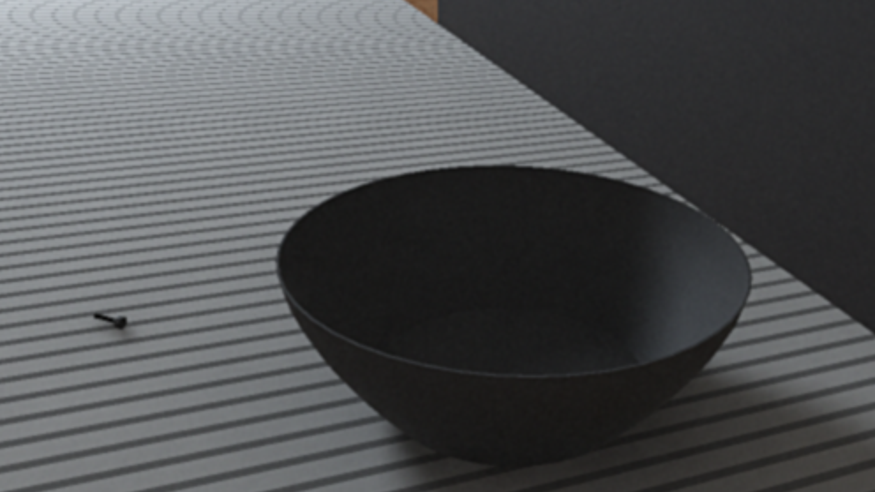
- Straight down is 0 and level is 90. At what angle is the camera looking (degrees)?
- 64 deg
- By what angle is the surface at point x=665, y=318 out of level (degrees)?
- 54 deg
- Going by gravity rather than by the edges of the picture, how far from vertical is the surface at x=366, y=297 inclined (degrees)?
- 35 deg
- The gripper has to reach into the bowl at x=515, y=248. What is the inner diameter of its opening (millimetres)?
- 216 millimetres
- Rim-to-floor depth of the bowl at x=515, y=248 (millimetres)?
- 70 millimetres
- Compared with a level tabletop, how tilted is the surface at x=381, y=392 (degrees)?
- 62 deg
